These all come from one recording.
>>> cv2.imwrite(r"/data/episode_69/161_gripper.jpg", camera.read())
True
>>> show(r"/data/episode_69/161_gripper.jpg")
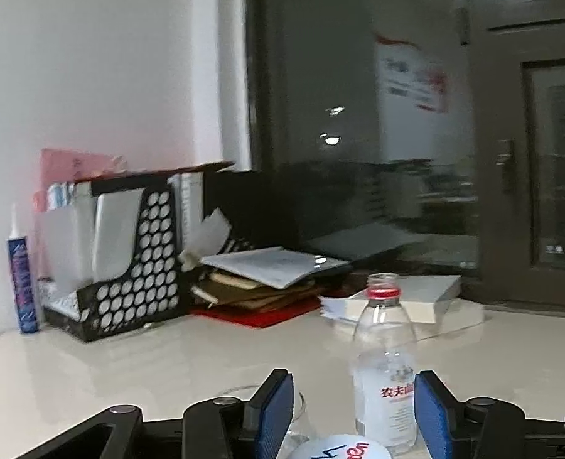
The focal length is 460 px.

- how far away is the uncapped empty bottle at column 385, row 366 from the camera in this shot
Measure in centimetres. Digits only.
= 39.9
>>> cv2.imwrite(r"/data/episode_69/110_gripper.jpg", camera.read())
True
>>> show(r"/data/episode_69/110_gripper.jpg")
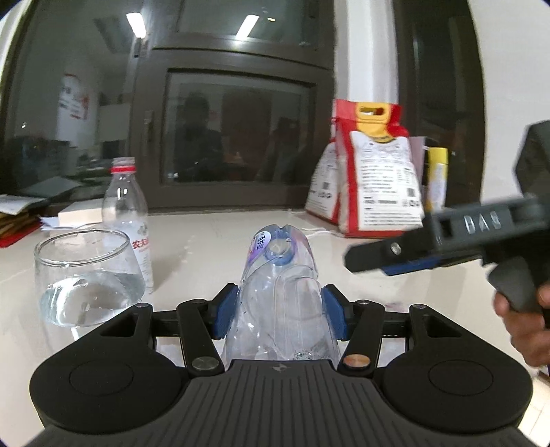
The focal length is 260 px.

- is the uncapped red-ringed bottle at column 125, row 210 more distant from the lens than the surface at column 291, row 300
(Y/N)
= Y
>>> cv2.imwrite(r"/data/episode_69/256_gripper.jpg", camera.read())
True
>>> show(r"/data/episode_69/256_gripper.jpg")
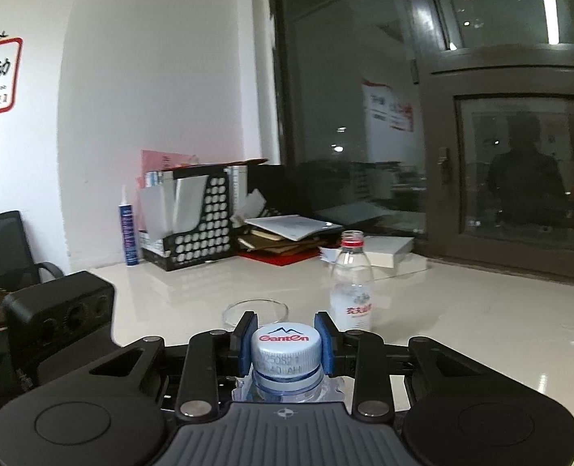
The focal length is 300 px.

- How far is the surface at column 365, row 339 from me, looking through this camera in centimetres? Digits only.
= 9.6
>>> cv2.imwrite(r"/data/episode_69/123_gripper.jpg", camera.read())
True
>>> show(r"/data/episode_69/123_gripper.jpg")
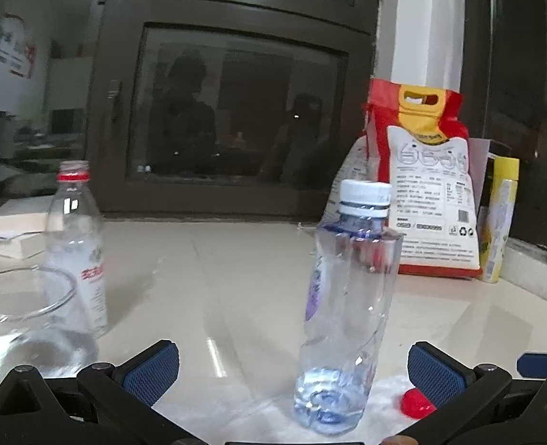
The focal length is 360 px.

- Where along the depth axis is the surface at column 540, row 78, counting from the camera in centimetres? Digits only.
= 59.4
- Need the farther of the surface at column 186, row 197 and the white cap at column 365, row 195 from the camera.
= surface at column 186, row 197
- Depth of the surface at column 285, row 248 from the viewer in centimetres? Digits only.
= 71.3
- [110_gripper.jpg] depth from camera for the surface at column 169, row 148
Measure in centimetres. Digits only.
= 75.6
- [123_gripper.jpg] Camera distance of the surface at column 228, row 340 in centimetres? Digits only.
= 36.0
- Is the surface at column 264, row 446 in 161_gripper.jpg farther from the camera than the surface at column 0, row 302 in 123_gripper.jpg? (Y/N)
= N
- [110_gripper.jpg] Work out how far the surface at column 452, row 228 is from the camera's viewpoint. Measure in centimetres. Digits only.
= 10.2
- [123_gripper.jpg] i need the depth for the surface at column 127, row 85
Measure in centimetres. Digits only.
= 75.8
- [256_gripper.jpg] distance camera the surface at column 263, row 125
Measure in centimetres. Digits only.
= 123.7
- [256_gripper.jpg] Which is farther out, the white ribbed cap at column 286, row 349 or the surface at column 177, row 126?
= surface at column 177, row 126
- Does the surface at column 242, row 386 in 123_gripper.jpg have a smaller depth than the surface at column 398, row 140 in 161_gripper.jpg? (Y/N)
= Y
